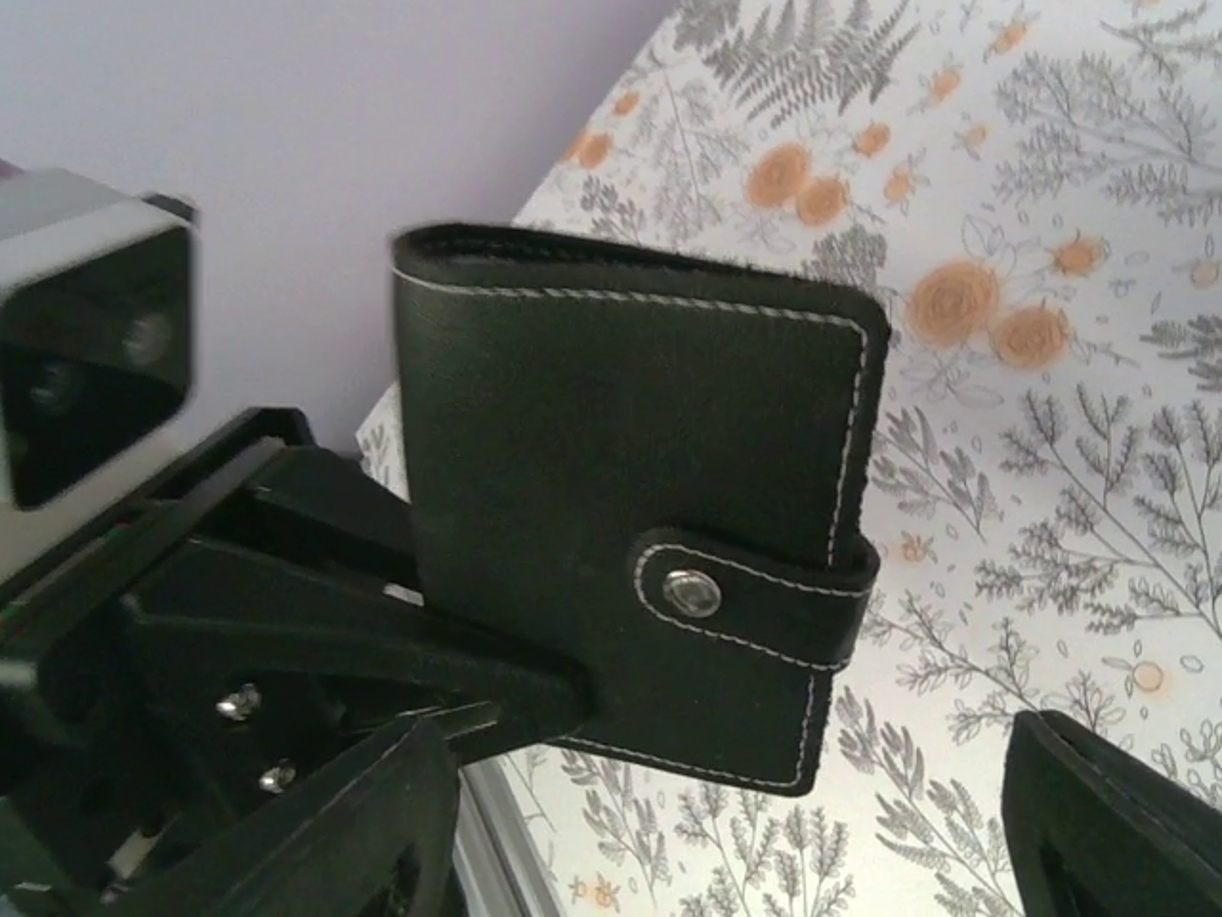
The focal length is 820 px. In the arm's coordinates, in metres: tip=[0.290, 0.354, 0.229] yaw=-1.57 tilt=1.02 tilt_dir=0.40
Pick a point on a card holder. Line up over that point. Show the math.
Card holder: at (617, 480)
Spot straight below the gripper: (1123, 831)
Error right in the picture ~ -0.024 m
Error up in the picture ~ 0.043 m
Picture right, in the arm's axes = (cos(yaw), sin(yaw)) = (cos(-1.57), sin(-1.57)) = (0.001, -1.000)
Picture up, in the arm's axes = (-sin(yaw), cos(yaw)) = (1.000, 0.001)
Move = error right * picture right + error up * picture up = -0.024 * (0.001, -1.000) + 0.043 * (1.000, 0.001) = (0.043, 0.024) m
New position = tip + move = (0.290, 0.354) + (0.043, 0.024) = (0.333, 0.378) m
Length of the move = sqrt(0.043**2 + 0.024**2) = 0.049 m
Lined up already (within 0.02 m)? 0.049 >= 0.02, so no
